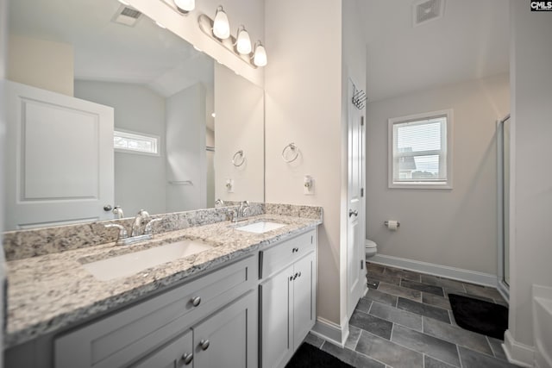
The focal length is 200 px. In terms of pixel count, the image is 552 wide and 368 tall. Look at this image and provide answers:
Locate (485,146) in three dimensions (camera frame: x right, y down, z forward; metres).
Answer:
(2.51, -0.44, 2.45)

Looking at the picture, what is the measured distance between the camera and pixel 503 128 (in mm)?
2303

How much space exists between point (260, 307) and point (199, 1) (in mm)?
1914

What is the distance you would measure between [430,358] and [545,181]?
4.57ft

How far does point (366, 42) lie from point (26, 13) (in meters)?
2.49

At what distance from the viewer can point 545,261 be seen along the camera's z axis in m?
1.31

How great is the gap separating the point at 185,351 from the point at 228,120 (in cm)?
152

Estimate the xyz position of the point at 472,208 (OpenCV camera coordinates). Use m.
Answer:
(2.43, 0.31, 2.52)

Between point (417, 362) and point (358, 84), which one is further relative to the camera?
point (358, 84)

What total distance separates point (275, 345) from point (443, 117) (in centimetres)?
326

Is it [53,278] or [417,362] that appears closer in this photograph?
[53,278]

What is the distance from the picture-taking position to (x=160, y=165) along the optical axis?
1182 millimetres

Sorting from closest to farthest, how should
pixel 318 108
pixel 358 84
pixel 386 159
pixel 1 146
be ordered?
pixel 1 146
pixel 318 108
pixel 358 84
pixel 386 159

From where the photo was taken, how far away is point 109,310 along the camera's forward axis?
1.77 ft

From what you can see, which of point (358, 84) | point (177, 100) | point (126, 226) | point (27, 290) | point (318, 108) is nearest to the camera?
point (27, 290)

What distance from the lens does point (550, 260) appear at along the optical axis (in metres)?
1.30

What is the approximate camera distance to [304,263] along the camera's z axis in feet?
4.71

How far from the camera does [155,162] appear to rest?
116 centimetres

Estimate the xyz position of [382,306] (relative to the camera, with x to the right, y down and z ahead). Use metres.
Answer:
(1.04, 1.20, 2.00)

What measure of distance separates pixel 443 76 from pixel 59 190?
3640mm

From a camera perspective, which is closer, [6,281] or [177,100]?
[6,281]

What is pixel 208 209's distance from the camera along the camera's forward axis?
4.83 feet

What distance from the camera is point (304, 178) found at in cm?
168
